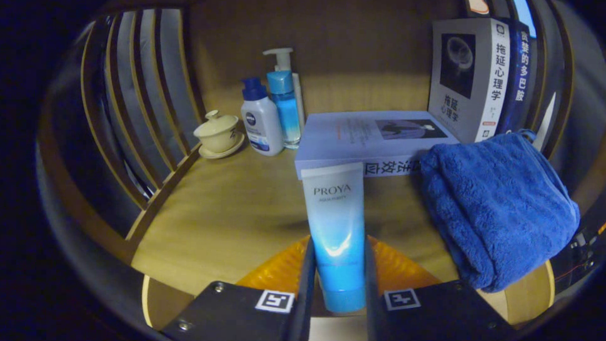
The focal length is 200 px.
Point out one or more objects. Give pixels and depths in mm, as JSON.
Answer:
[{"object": "folded blue towel", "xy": [498, 205], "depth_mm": 101}, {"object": "lidded cup", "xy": [217, 133], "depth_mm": 302}, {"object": "wooden countertop", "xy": [231, 211], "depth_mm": 238}, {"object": "blue-and-white tube", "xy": [334, 229], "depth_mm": 123}, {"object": "flat book", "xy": [368, 139], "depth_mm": 265}]

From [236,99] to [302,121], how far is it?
0.149 metres

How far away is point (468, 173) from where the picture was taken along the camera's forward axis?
133 millimetres

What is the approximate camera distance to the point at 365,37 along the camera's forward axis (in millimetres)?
260

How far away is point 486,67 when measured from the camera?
0.134 metres

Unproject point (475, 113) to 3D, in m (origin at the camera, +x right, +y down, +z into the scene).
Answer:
(0.216, -0.084, 0.182)

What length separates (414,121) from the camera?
11.76 inches

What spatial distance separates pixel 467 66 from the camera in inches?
6.74

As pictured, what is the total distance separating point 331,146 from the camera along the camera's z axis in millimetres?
263

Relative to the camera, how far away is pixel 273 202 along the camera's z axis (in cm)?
24.1

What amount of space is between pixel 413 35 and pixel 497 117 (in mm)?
220

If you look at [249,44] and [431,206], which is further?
[249,44]

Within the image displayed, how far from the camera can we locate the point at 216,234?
0.210m

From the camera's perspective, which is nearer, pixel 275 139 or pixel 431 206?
pixel 431 206

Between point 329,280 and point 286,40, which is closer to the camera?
point 329,280

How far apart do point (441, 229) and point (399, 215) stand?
4.9cm

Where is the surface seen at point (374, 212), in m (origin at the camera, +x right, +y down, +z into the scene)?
(0.074, 0.052, 0.203)

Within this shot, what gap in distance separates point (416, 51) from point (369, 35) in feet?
0.304
